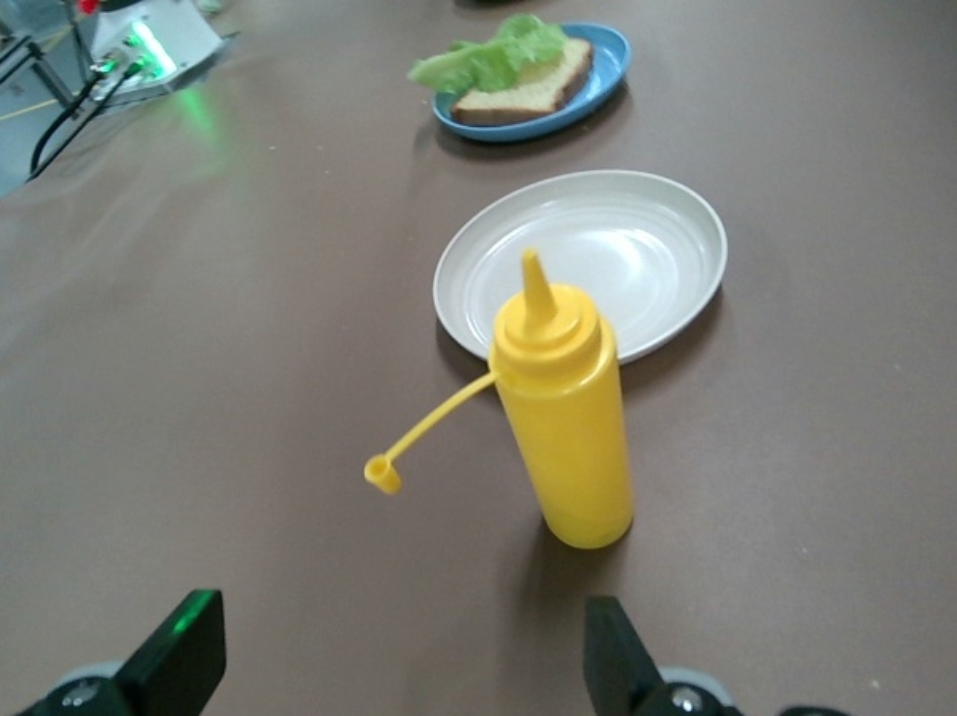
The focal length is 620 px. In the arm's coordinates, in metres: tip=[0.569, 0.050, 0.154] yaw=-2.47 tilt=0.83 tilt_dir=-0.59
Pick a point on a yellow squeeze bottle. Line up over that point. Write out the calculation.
Yellow squeeze bottle: at (554, 374)
Going straight down, the gripper lands at: (532, 710)
Gap right in the picture: about 0.045 m
Gap up in the picture: about 0.078 m
Picture right, in the arm's axes = (cos(yaw), sin(yaw)) = (cos(-2.47), sin(-2.47)) = (-0.783, -0.622)
Picture up, in the arm's axes = (-sin(yaw), cos(yaw)) = (0.622, -0.783)
Move = gap right * picture right + gap up * picture up = 0.045 * (-0.783, -0.622) + 0.078 * (0.622, -0.783) = (0.013, -0.089) m
Target = tip + move = (0.569, 0.050) + (0.013, -0.089) = (0.582, -0.039) m
Distance to move = sqrt(0.013^2 + (-0.089)^2) = 0.090 m
Lined up already (within 0.02 m)? 0.090 >= 0.02, so no
